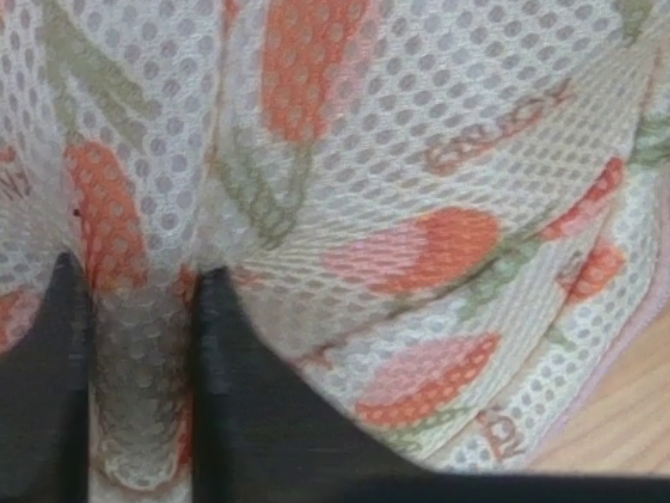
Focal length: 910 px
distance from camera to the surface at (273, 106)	4.8 inches
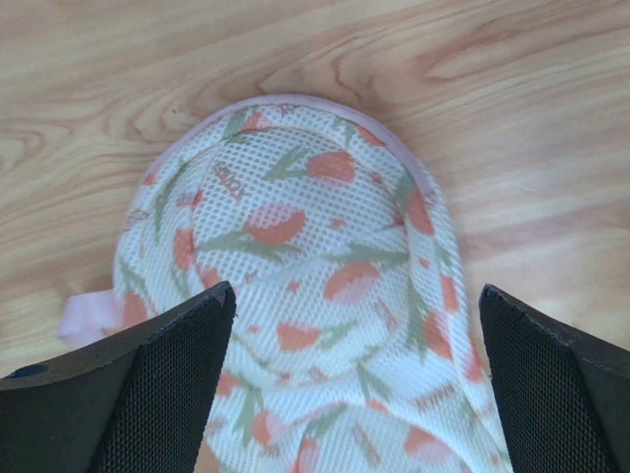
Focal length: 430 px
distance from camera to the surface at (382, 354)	9.1 inches
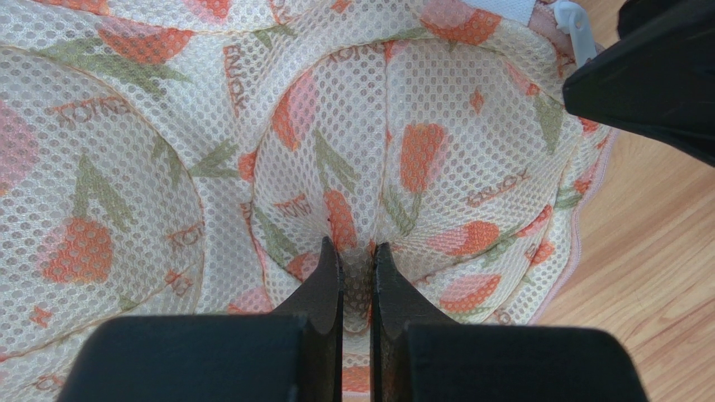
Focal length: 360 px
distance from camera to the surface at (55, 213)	4.4 inches
